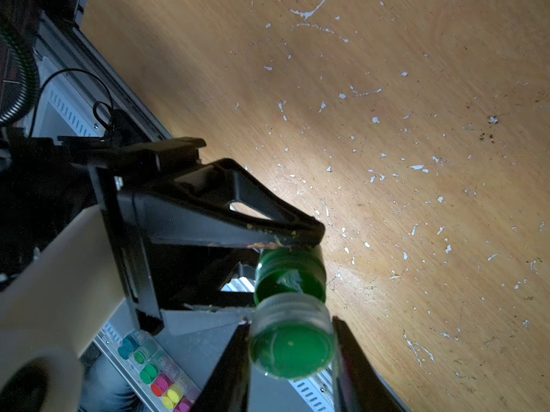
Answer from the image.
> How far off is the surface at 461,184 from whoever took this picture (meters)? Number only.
0.256
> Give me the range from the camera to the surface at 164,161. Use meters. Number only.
0.120
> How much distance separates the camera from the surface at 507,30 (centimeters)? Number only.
21.2
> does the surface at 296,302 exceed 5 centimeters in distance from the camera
Yep
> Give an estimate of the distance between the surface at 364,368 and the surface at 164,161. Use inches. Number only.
4.7
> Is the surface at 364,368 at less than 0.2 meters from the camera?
Yep
